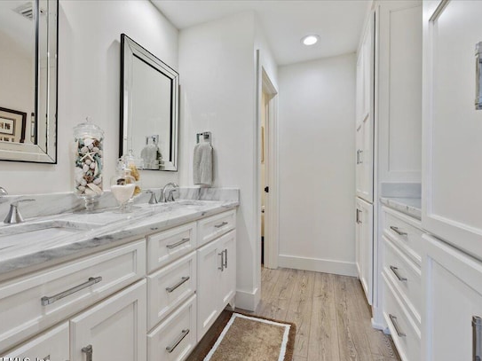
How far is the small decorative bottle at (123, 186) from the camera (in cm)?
134.5
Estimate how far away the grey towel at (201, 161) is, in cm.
199.7
